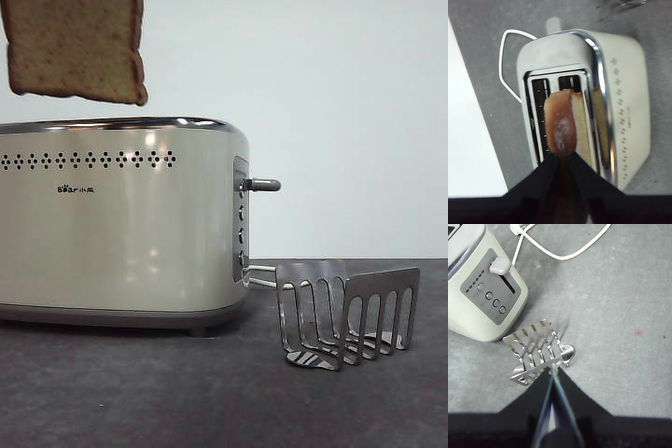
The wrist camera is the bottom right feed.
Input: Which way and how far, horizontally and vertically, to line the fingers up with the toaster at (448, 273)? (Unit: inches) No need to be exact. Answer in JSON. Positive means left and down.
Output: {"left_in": 6, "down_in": -1}
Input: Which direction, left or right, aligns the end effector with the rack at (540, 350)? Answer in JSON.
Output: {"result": "left"}
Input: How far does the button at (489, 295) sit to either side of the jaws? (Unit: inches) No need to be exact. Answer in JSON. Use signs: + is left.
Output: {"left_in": 4}
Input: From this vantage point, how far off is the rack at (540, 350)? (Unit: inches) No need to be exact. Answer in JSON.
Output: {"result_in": 16}
